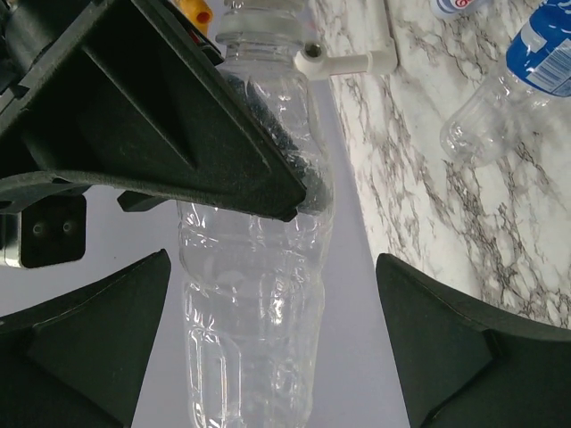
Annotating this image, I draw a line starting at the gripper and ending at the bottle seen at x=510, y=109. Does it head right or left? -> Right.
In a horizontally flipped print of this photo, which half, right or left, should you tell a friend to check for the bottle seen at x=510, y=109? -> Left.
